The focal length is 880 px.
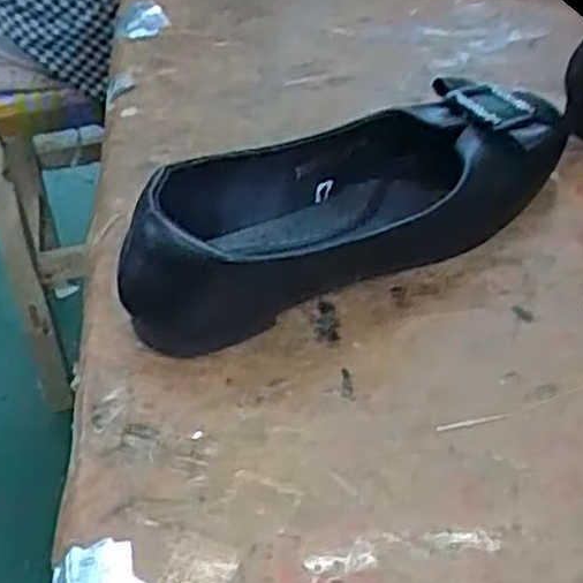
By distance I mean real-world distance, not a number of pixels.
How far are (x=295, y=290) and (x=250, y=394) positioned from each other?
4.7cm

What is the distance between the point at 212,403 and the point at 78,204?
1369mm

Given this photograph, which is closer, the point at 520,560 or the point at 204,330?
the point at 520,560

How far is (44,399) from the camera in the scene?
129.5cm

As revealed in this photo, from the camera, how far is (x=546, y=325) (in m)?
0.373

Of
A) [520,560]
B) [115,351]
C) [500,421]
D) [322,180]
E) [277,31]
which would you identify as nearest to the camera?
[520,560]

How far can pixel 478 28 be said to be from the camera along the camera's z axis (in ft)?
1.851

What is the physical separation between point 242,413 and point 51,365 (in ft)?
3.445

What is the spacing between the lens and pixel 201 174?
38.2 cm

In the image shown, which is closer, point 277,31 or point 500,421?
point 500,421

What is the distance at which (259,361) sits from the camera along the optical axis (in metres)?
0.367

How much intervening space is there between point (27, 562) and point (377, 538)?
880 mm

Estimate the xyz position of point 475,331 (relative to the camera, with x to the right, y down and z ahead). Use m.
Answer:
(0.077, 0.017, 0.373)

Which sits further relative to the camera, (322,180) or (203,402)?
(322,180)

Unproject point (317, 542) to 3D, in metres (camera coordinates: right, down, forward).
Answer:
(0.009, 0.086, 0.303)

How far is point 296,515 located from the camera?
1.016ft

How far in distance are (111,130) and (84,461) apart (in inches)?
9.22

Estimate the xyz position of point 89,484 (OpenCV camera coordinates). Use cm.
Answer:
(-7.5, 7.2, 32.4)

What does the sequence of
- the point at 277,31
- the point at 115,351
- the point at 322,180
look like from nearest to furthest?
the point at 115,351 → the point at 322,180 → the point at 277,31

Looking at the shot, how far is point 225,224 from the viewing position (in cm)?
39.4

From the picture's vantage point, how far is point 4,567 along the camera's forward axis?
1.072 meters

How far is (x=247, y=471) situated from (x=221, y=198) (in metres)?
0.126

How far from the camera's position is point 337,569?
0.294 m
